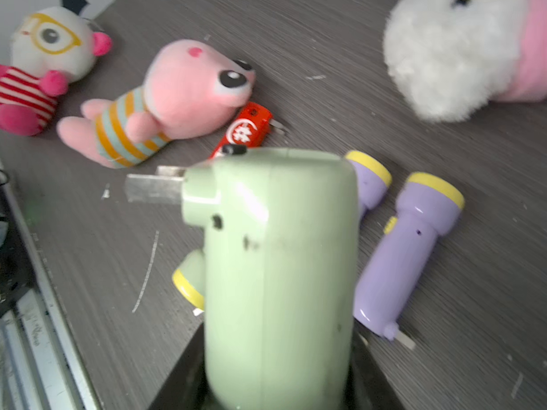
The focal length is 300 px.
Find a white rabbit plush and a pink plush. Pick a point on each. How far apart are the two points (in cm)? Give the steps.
White rabbit plush: pixel (517, 26), depth ≈ 20.9 cm
Pink plush: pixel (196, 87), depth ≈ 29.8 cm
Gap across the image ≈ 25.1 cm
Depth gap = 29.8 - 20.9 = 8.9 cm
Total distance = sqrt(gap across the image^2 + depth gap^2) = sqrt(25.1^2 + 8.9^2) = 26.6 cm
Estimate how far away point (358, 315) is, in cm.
22.3
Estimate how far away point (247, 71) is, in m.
0.350
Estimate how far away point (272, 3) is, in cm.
43.3
